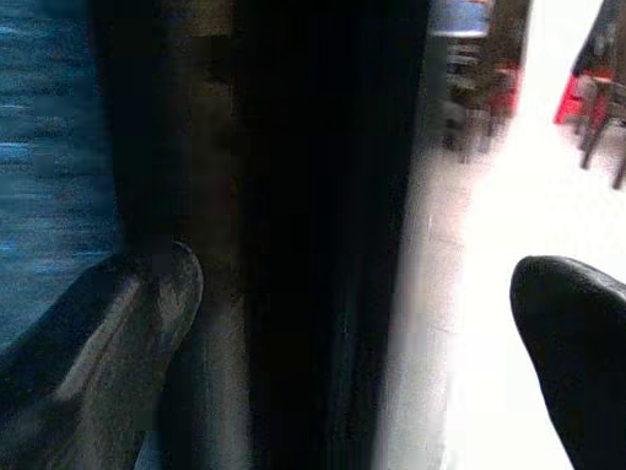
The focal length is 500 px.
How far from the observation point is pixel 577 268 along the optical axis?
87 millimetres

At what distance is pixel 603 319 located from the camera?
0.076m

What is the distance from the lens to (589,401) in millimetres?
77

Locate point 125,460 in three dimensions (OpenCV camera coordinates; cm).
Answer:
(-2.7, 3.2, 7.1)

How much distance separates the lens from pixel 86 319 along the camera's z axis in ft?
0.213

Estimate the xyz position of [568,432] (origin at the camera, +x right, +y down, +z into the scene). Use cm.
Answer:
(4.2, 3.3, 8.2)

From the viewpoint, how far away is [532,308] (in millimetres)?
95

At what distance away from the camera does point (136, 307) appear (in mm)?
72

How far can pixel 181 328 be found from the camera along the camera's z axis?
94 mm

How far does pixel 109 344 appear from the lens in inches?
2.51

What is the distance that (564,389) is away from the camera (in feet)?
0.277
